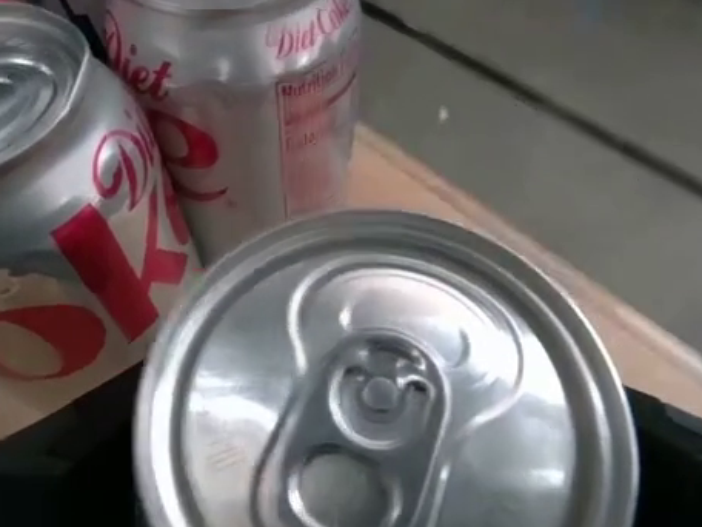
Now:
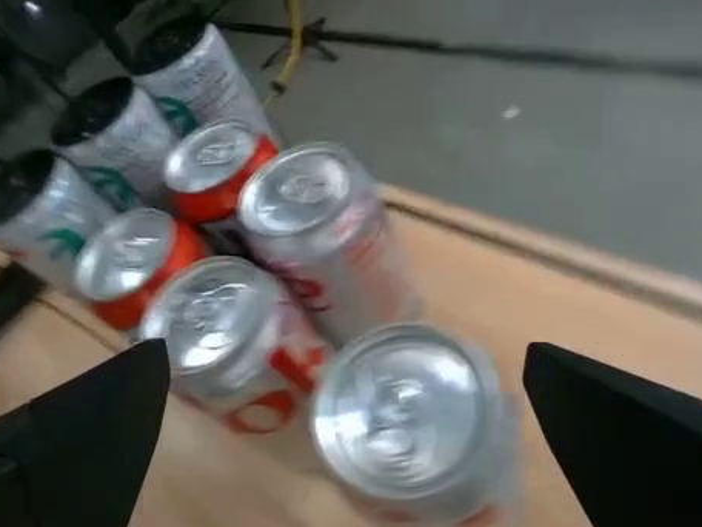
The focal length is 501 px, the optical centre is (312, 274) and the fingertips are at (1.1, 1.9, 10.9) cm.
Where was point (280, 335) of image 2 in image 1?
[100, 190]
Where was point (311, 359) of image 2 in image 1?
[156, 270]
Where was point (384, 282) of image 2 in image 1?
[313, 192]
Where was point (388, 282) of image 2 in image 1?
[318, 195]
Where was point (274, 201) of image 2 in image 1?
out of view
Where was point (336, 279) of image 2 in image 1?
[250, 146]
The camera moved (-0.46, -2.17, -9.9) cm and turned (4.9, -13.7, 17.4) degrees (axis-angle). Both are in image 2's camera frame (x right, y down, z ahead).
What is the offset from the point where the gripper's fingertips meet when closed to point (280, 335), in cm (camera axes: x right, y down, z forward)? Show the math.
In image 1: (100, 190)
Lens distortion: small
Without the rotation = (100, 190) rotated by (-4.9, 13.7, -17.4) degrees = (222, 282)
Parallax in x = 222 - 280 = -58 px
Pixels from centre = 222 - 312 = -90 px
Depth = (focal length * move right - pixels from centre * move ahead) / parallax = (501 * (-0.46) - (-90) * (-9.9)) / (-58) = (-230.46 - 891) / (-58) = -1121.46 / (-58) = 19.3 cm
Right of the camera = (x - centre x) * depth / focal length = (280 - 312) * 19.3 / 501 = -1.2 cm
Down from the camera = (y - centre y) * depth / focal length = (335 - 274) * 19.3 / 501 = 2.3 cm
Offset = (right, down, depth) - fingertips = (-1.2, 2.3, 19.3) - (1.1, 1.9, 10.9) = (-2.3, 0.4, 8.4) cm
Between the fingers? no
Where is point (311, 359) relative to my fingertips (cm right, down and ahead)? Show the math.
In image 1: (156, 270)
Lens distortion: small
Without the rotation = (156, 270) rotated by (-4.9, 13.7, -17.4) degrees = (290, 339)
Parallax in x = 290 - 311 = -21 px
Pixels from centre = 290 - 312 = -22 px
Depth = (focal length * move right - pixels from centre * move ahead) / parallax = (501 * (-0.46) - (-22) * (-9.9)) / (-21) = (-230.46 - 217.8) / (-21) = -448.26 / (-21) = 21.3 cm
Right of the camera = (x - centre x) * depth / focal length = (311 - 312) * 21.3 / 501 = 0.0 cm
Down from the camera = (y - centre y) * depth / focal length = (359 - 274) * 21.3 / 501 = 3.6 cm
Offset = (right, down, depth) - fingertips = (0.0, 3.6, 21.3) - (1.1, 1.9, 10.9) = (-1.1, 1.7, 10.4) cm
Between the fingers? no
